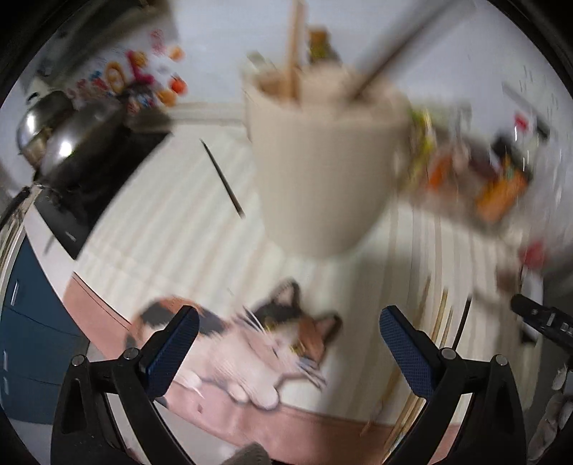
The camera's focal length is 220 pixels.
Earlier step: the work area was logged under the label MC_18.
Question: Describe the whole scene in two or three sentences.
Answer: A wrist or hand-held camera looks down at a kitchen surface covered with a cat-patterned cloth, with dark gripper fingers at the bottom edge. A beige container stands on the cloth near several thin sticks. Cookware on a dark stovetop is on the left, and blurry bottles and other items are on the right.

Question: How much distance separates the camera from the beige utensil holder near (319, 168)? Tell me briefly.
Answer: Roughly 14.8 centimeters.

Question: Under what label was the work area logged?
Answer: MC_18

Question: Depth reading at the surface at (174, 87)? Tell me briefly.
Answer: 40.5 centimeters.

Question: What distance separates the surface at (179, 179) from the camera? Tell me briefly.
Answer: Somewhere near 36.9 centimeters.

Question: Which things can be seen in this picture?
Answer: A beige container, thin light and dark sticks, a cloth with a cat print, metal cookware, a dark stovetop, blue cabinet fronts and some blurry bottles.

